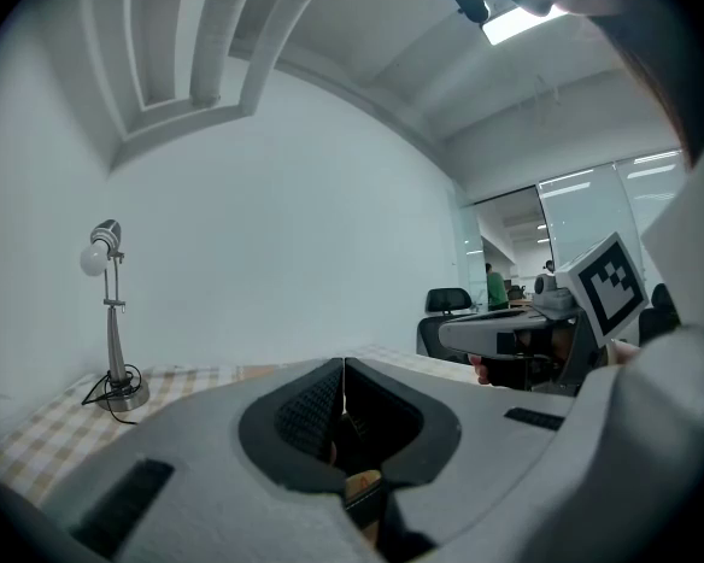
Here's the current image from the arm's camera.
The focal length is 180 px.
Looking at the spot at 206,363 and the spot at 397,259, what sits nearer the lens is the spot at 206,363.
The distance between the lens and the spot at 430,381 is 7 centimeters.
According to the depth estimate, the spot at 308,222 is 76 centimeters from the camera.
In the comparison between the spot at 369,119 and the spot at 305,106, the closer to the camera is the spot at 305,106.
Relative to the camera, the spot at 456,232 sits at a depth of 179 centimeters.
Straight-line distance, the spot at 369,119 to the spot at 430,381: 166 centimeters.
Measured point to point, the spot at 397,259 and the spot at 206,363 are 108 centimeters apart.
